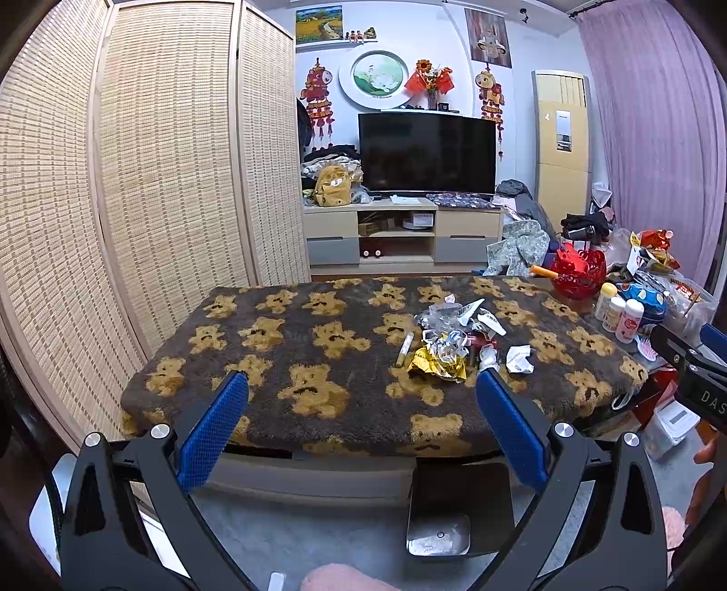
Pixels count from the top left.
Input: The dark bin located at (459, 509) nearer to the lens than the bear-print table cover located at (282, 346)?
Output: Yes.
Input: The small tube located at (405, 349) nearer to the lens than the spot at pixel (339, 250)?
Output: Yes.
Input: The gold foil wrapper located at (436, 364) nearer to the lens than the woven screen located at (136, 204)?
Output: Yes.
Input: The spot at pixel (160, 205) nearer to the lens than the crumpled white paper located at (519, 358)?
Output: No.
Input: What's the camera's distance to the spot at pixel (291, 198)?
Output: 120.5cm.
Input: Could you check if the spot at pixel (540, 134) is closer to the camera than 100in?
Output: Yes.
